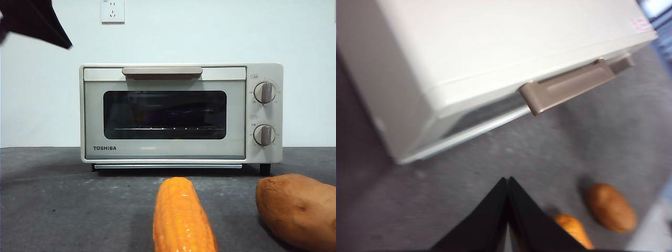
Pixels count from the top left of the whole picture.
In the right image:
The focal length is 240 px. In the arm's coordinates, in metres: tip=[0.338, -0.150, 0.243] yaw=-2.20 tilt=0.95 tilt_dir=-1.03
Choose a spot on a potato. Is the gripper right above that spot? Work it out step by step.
Potato: pixel (610, 207)
Where the gripper would land: (424, 225)
Error right in the picture ~ 0.289 m
Error up in the picture ~ 0.037 m
Picture right, in the arm's axes = (cos(yaw), sin(yaw)) = (cos(-2.20), sin(-2.20)) = (-0.589, -0.808)
Picture up, in the arm's axes = (-sin(yaw), cos(yaw)) = (0.808, -0.589)
Move = error right * picture right + error up * picture up = 0.289 * (-0.589, -0.808) + 0.037 * (0.808, -0.589) = (-0.140, -0.255) m
New position = tip + move = (0.338, -0.150) + (-0.140, -0.255) = (0.198, -0.405) m
Length of the move = sqrt((-0.140)**2 + (-0.255)**2) = 0.291 m
Lined up (within 0.02 m)? 0.291 >= 0.02, so no
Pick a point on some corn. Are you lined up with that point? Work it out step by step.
Corn: pixel (575, 231)
Where the gripper would land: (424, 225)
Error right in the picture ~ 0.210 m
Error up in the picture ~ -0.002 m
Picture right, in the arm's axes = (cos(yaw), sin(yaw)) = (cos(-2.20), sin(-2.20)) = (-0.589, -0.808)
Picture up, in the arm's axes = (-sin(yaw), cos(yaw)) = (0.808, -0.589)
Move = error right * picture right + error up * picture up = 0.210 * (-0.589, -0.808) + (-0.002) * (0.808, -0.589) = (-0.125, -0.169) m
New position = tip + move = (0.338, -0.150) + (-0.125, -0.169) = (0.213, -0.319) m
Length of the move = sqrt((-0.125)**2 + (-0.169)**2) = 0.210 m
Lined up (within 0.02 m)? 0.210 >= 0.02, so no
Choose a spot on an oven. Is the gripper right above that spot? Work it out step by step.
Oven: pixel (494, 47)
Where the gripper would land: (424, 225)
Error right in the picture ~ -0.010 m, after correcting for the viewing angle (in raw pixels, the point is right of the landing spot)
Error up in the picture ~ 0.097 m
Picture right, in the arm's axes = (cos(yaw), sin(yaw)) = (cos(-2.20), sin(-2.20)) = (-0.589, -0.808)
Picture up, in the arm's axes = (-sin(yaw), cos(yaw)) = (0.808, -0.589)
Move = error right * picture right + error up * picture up = -0.010 * (-0.589, -0.808) + 0.097 * (0.808, -0.589) = (0.084, -0.049) m
New position = tip + move = (0.338, -0.150) + (0.084, -0.049) = (0.422, -0.199) m
Length of the move = sqrt(0.084**2 + (-0.049)**2) = 0.097 m
Lined up (within 0.02 m)? 0.097 >= 0.02, so no
